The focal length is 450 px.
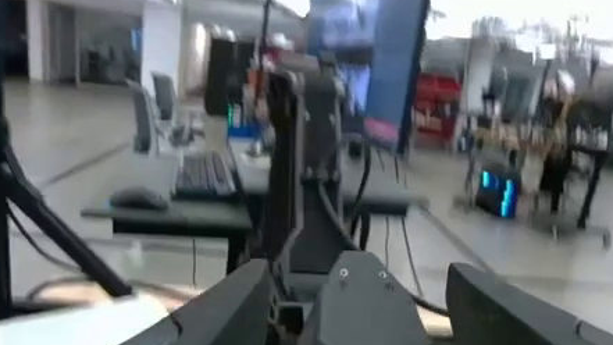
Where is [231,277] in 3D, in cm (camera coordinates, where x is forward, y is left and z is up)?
(9.3, 1.6, -2.2)

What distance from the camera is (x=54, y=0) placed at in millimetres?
4908

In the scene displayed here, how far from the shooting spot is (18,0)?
4.91 metres

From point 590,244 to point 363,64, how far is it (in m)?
4.16

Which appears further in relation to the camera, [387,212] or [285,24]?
[285,24]

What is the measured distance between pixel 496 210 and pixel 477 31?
196.7cm

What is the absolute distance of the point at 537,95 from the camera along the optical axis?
5057 millimetres

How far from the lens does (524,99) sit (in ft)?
16.71

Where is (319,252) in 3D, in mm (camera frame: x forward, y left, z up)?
(345, -10, -62)

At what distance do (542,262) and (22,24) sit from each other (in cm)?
562.9

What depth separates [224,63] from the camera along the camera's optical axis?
4.82 m

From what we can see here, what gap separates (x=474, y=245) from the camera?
3.73 m

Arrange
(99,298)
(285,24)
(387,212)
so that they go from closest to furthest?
(99,298) < (387,212) < (285,24)

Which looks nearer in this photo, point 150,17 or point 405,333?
point 405,333

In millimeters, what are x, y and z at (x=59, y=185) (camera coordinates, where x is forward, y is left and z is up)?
(3541, 1923, -108)

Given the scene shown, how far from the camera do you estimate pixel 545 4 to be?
4.84 m

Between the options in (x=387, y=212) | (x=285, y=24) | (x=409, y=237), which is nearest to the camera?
(x=387, y=212)

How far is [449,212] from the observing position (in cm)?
459.5

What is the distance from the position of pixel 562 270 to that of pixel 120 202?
349.7 centimetres

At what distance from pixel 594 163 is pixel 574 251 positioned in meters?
0.85

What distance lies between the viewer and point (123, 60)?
507.4cm

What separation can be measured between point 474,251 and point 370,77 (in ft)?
9.89

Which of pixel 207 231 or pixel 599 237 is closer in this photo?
pixel 207 231
